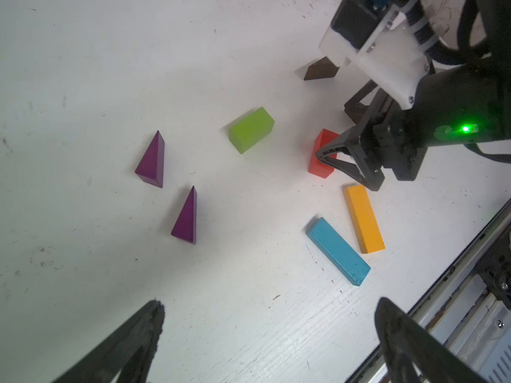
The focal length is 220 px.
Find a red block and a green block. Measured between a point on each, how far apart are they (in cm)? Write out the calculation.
Red block: at (325, 134), depth: about 31.6 cm
Green block: at (255, 126), depth: about 29.9 cm
Offset in the image plane: about 10.2 cm
Depth offset = 31.6 - 29.9 = 1.7 cm
Distance = sqrt(offset in the image plane^2 + depth offset^2) = sqrt(10.2^2 + 1.7^2) = 10.3 cm
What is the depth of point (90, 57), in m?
0.319
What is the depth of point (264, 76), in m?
0.367
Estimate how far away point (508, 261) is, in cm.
33.1
